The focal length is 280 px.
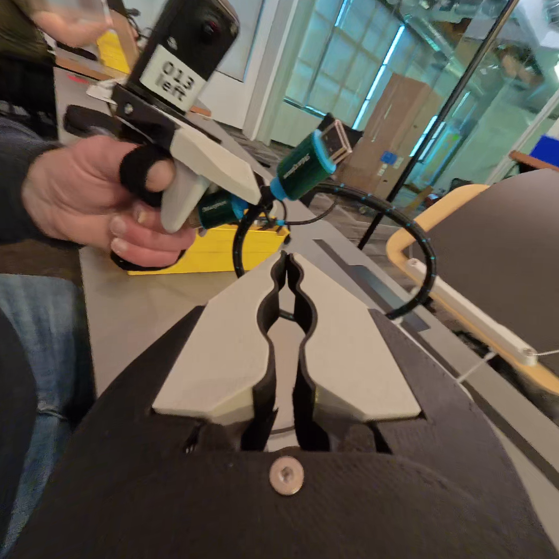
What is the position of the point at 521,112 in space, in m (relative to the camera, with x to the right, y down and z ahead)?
(3.420, -2.349, 3.918)

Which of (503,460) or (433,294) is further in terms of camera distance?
(433,294)

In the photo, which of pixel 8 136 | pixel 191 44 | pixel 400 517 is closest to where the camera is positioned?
pixel 400 517

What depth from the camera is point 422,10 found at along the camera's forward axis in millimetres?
4315

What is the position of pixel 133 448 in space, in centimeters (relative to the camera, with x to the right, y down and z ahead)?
(-2.9, 3.4, 5.7)

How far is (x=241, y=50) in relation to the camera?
181.75 inches

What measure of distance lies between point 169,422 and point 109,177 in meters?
0.182

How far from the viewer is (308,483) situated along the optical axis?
0.048m

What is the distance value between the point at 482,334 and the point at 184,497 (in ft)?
1.533

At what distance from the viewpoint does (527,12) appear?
106.24 inches

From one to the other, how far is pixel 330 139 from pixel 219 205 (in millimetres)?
74

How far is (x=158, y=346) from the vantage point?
81mm

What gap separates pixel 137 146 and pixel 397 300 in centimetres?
70.4

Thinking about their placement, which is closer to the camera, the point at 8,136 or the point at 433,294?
the point at 8,136

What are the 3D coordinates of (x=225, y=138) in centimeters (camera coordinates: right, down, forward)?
(-28.5, -75.4, 152.0)

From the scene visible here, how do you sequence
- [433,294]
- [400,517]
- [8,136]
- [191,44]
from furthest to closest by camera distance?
[433,294], [8,136], [191,44], [400,517]

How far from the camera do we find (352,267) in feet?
2.629

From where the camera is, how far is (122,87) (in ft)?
0.551

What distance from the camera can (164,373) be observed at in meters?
0.072

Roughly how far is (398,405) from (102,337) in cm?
38.0

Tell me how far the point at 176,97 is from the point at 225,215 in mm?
137

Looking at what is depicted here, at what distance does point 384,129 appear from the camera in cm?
368.1

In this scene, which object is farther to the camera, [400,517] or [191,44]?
[191,44]
